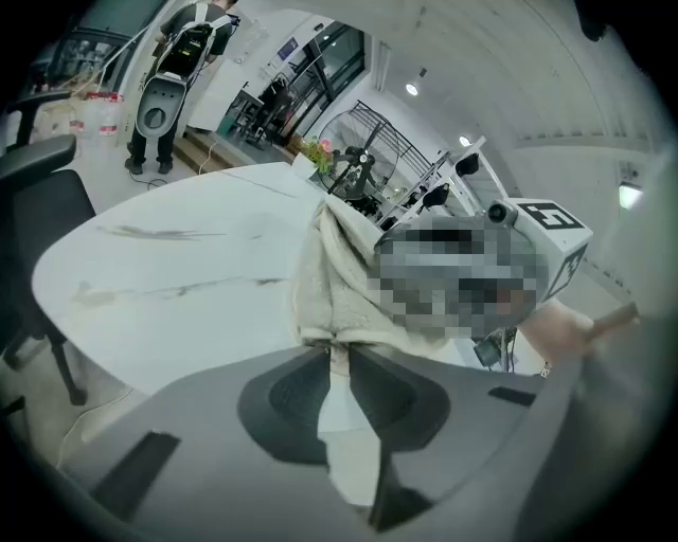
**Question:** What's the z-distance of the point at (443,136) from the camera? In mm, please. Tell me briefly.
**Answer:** 4578mm, roughly.

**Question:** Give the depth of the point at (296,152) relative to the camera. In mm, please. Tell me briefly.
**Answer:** Estimated at 4582mm.

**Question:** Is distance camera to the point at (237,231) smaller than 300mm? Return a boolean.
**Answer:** True

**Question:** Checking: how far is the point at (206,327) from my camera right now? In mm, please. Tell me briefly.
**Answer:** Estimated at 72mm.

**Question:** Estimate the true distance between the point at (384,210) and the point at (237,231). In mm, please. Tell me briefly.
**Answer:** approx 2534mm

